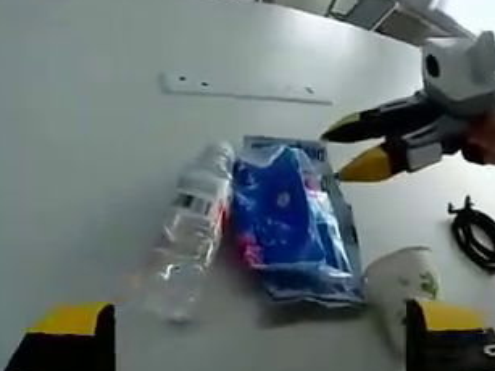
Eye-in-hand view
Operator: After trading the spots of the white cup and the bottle near 184,233, which way would the white cup have moved in the picture, left or right?
Robot: left
Operator: Quick one: tapping the white cup to move it nearer the bottle near 184,233. right or left side, as seen in the image?
Robot: right
Operator: With two side-by-side cameras at this spot, which would have the bigger pixel offset between views: the power strip or the white cup?
Robot: the white cup
Operator: Calling sorted(objects, key=lambda o: o.y) on pixel coordinates with y pointing down, which is first, the power strip or the white cup?
Robot: the power strip
Operator: With fake shallow focus locked on the nearest part of the scene, which of the white cup or the power strip would look softer?
Robot: the power strip
